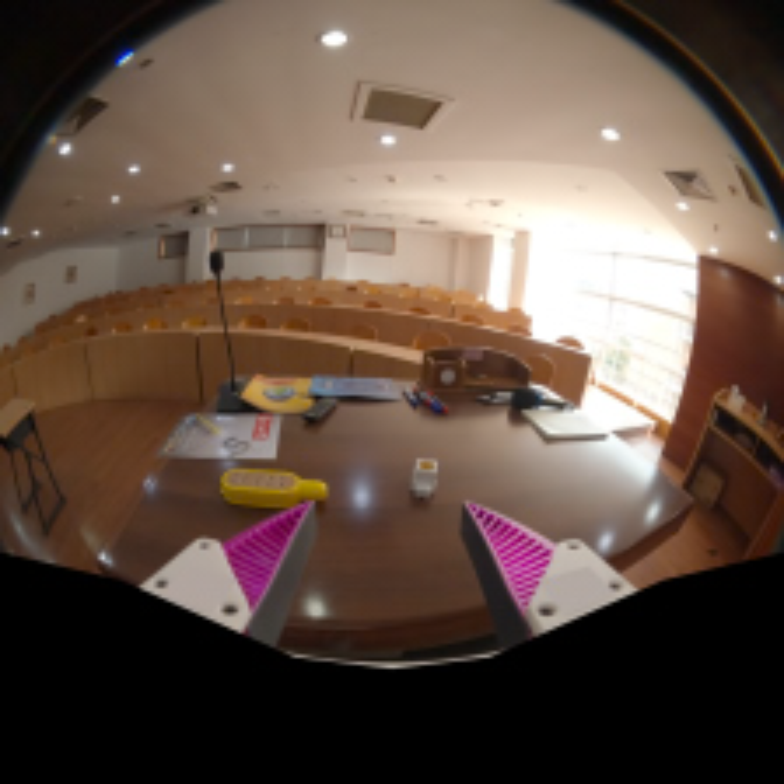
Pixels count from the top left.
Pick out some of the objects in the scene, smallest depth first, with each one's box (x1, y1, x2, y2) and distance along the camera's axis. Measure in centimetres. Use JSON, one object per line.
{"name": "yellow bottle", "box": [220, 469, 329, 508], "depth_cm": 43.1}
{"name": "small white box", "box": [410, 458, 438, 497], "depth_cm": 53.4}
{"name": "black gooseneck microphone", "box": [210, 252, 252, 413], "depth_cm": 75.8}
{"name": "black remote control", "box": [301, 399, 336, 424], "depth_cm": 79.7}
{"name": "white notebook", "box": [522, 410, 609, 441], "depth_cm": 82.7}
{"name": "blue booklet", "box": [308, 374, 399, 399], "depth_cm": 98.9}
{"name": "wooden desk organizer", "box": [420, 346, 532, 392], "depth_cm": 101.6}

